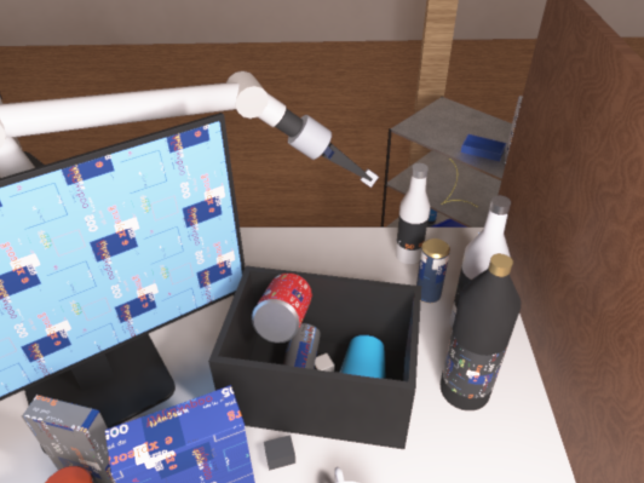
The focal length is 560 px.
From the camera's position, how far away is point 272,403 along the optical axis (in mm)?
864

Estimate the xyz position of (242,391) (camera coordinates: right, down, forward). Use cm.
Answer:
(-12.0, 22.8, 85.5)

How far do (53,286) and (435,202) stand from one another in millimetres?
1379

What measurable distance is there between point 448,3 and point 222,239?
1578 mm

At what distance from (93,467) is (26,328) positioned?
221mm

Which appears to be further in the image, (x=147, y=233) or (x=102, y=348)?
(x=102, y=348)

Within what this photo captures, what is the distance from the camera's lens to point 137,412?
93.7 cm

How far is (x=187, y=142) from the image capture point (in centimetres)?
78.7

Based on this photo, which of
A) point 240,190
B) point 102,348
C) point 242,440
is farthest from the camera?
point 240,190

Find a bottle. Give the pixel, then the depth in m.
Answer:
(479, 335), 0.810 m

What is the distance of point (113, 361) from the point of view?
1.012m

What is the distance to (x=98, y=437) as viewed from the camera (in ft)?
2.508

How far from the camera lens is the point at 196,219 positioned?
876 mm

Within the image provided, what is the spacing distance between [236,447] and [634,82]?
68.3 centimetres

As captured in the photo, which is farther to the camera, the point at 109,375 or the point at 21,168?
the point at 109,375

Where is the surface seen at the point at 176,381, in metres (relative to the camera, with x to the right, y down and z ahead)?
(-0.256, 0.246, 0.990)

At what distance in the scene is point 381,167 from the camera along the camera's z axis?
2885mm

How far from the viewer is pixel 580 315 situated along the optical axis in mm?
828

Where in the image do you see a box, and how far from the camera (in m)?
(72, 437), 0.749 m
